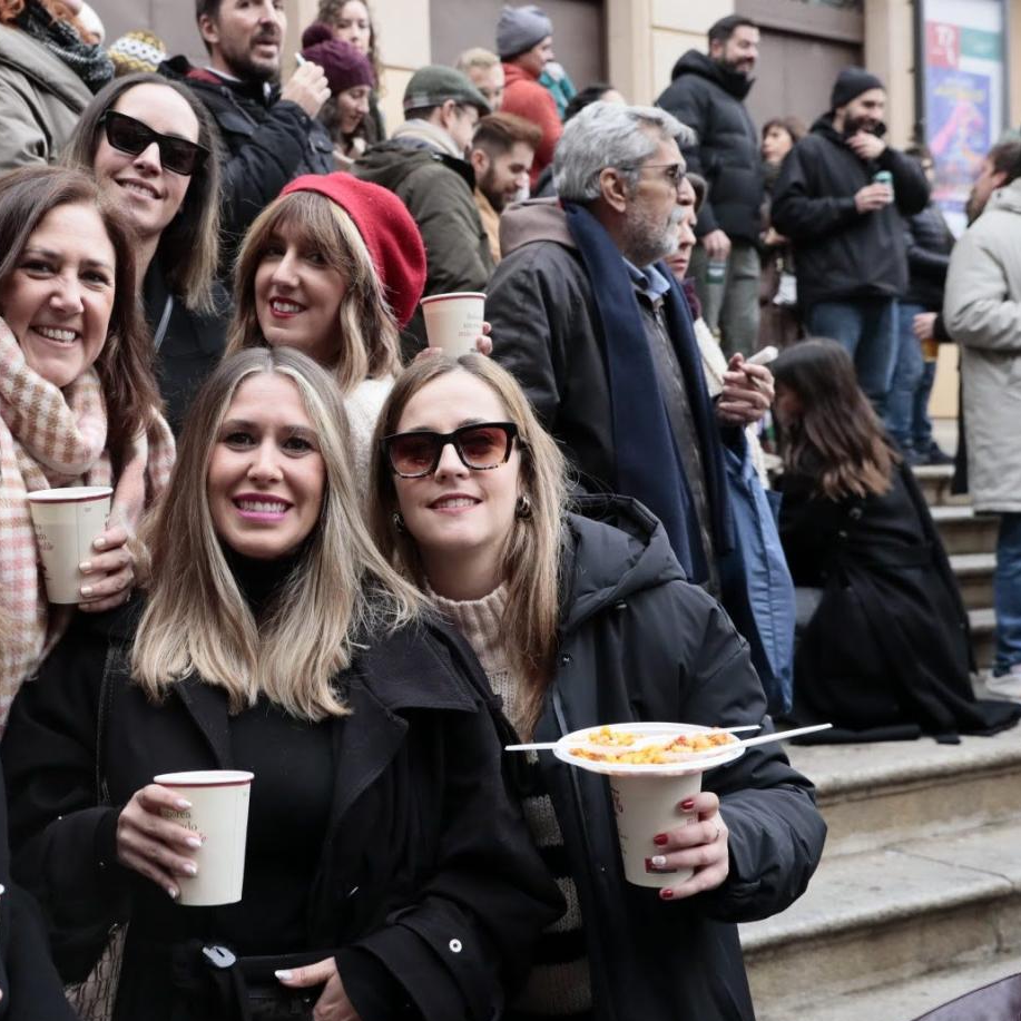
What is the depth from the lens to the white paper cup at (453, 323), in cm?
384.4
